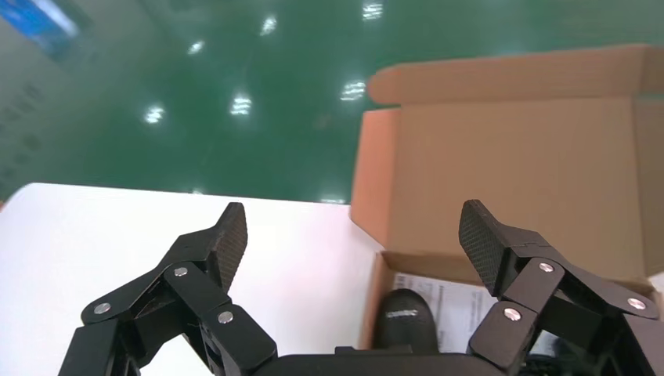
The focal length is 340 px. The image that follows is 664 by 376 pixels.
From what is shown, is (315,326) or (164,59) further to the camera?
(164,59)

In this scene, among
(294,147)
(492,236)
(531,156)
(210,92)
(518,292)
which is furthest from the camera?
(210,92)

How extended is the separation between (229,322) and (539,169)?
370mm

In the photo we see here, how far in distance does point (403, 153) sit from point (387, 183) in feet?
0.140

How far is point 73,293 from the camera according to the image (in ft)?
1.794

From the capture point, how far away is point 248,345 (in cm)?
7.3

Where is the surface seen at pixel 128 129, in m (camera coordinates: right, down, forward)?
(-1.188, -0.360, 1.962)

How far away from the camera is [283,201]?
1.665ft

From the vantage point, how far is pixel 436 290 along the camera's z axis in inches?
15.19

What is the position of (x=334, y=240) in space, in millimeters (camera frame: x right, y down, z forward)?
(1, 64, 450)

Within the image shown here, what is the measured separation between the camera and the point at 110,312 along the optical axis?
85 millimetres

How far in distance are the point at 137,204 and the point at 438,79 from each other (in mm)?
538

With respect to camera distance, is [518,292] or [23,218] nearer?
[518,292]

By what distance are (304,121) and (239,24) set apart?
3.380 feet

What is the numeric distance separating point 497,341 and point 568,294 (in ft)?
0.137

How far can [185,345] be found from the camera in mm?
445

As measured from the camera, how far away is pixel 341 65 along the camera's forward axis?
1682mm

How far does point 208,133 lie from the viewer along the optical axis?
5.706 feet

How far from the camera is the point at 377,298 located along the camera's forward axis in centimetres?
36.9

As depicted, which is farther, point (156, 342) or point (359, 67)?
point (359, 67)

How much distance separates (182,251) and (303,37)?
1.972 m

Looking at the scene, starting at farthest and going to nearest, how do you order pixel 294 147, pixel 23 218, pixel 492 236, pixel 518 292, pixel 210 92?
pixel 210 92 → pixel 294 147 → pixel 23 218 → pixel 492 236 → pixel 518 292

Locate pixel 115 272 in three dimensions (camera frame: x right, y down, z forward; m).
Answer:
(-0.349, 0.130, 0.541)
